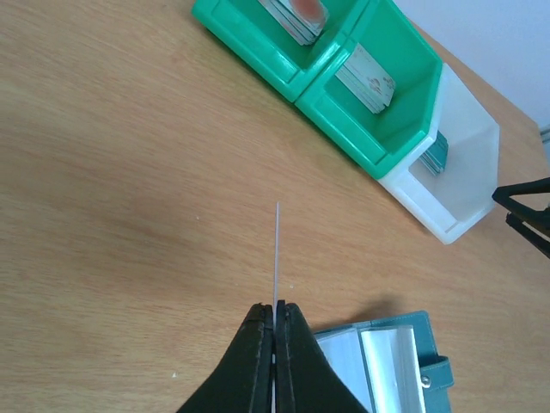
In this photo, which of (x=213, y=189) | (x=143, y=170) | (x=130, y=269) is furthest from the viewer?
(x=213, y=189)

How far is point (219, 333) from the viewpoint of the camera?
0.802 feet

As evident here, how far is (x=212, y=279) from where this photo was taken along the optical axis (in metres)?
0.254

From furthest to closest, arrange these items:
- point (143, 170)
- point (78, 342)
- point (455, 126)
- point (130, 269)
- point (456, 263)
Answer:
point (455, 126), point (456, 263), point (143, 170), point (130, 269), point (78, 342)

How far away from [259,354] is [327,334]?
231 mm

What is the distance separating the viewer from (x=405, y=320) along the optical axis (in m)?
0.308

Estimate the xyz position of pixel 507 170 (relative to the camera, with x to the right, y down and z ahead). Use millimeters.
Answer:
(430, -61, 609)

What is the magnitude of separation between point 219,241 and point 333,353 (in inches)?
5.09

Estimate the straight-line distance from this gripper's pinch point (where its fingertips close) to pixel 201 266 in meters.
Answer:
0.166

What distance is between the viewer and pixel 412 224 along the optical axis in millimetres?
405

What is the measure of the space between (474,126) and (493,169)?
0.283ft

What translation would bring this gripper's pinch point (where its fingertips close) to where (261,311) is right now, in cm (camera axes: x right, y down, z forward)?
(-0.3, -0.6, -0.8)

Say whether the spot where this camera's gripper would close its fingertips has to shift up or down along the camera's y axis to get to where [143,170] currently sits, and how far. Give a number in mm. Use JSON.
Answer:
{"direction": "up", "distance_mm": 59}

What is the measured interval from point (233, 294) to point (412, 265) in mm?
227

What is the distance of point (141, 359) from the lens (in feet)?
0.699

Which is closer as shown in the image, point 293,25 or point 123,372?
point 123,372

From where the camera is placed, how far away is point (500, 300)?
45.8 cm

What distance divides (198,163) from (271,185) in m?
0.071

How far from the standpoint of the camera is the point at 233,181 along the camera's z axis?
0.289m

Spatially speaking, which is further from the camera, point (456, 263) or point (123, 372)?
point (456, 263)

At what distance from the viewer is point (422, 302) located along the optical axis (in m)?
0.373

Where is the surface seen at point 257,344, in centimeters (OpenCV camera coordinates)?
(-0.3, 2.9, 7.0)

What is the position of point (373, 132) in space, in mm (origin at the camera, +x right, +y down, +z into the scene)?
(122, -87, 404)

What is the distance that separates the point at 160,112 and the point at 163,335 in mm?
170

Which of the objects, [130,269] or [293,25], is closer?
[130,269]

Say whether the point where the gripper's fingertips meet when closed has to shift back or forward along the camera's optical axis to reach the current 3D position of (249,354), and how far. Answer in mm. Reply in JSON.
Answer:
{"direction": "back", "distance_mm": 29}

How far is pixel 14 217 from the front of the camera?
0.200 meters
